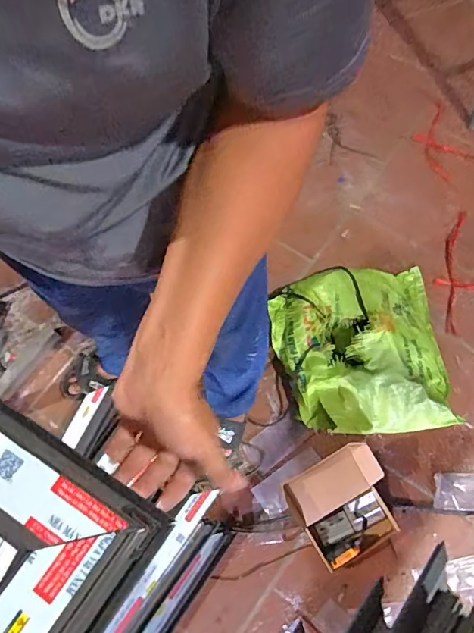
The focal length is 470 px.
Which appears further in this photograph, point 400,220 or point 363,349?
point 400,220

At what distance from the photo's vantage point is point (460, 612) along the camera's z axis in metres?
0.212

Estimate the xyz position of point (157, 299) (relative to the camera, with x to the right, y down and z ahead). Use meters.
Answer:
(-0.061, -0.010, 0.385)

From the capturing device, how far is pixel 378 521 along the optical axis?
40.90 inches

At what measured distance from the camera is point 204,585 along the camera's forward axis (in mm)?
1051

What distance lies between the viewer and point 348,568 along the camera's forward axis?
1.018 m

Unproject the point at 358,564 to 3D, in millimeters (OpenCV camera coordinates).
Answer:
(289, 588, 1018)

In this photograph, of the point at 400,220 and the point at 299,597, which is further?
the point at 400,220

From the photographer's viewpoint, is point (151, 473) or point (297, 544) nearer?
point (151, 473)

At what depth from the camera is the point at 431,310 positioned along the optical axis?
1.286 m

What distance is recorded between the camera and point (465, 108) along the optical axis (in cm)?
156.0

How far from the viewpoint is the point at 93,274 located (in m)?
0.515

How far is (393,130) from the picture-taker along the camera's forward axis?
5.134 feet

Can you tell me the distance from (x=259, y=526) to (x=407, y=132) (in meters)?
1.268

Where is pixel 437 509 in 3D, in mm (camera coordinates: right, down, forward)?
(489, 468, 1052)

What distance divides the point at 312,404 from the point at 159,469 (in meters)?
0.747

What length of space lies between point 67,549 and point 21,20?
0.289 m

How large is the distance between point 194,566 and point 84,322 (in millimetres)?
611

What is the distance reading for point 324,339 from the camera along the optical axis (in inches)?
47.22

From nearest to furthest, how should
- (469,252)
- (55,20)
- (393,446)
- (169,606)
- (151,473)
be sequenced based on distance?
1. (55,20)
2. (151,473)
3. (169,606)
4. (393,446)
5. (469,252)

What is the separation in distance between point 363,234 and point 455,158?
15.45 inches

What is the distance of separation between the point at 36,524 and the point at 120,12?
297 millimetres

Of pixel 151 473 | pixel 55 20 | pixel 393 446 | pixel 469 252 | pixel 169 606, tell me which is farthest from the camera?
pixel 469 252
